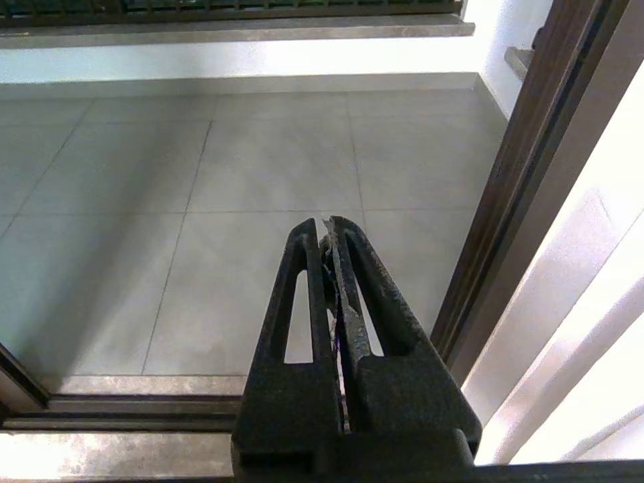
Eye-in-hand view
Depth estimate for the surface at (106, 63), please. approximately 1.91 m
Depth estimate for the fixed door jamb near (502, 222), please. approximately 0.57 m
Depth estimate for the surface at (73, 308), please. approximately 1.19 m
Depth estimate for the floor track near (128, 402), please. approximately 0.99 m
